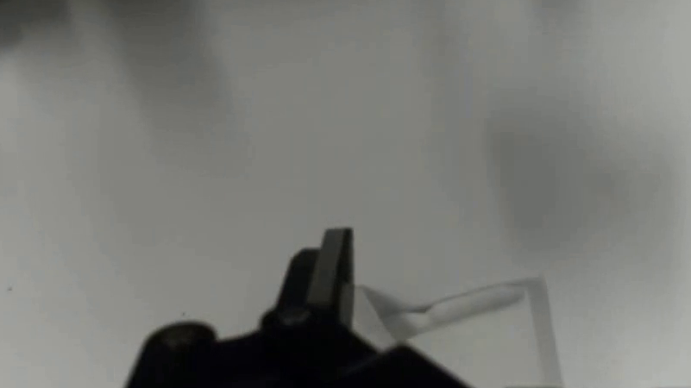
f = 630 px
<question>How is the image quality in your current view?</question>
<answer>Dim, greyish and rather blurry.</answer>
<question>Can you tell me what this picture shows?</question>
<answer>It shows a dark gripper over a plain pale surface, with a pale, flat, squarish item partly hidden behind it.</answer>
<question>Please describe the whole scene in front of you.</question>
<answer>A dark gripper reaches up from the bottom of the view over a smooth, pale grey surface. Just to its right lies a pale, flat, squarish item with a raised fold or elongated shape along its upper part. The rest of the surface looks mostly bare, with soft shadows toward the top and right.</answer>
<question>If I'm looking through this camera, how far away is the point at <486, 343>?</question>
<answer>Depth: 267 mm.</answer>
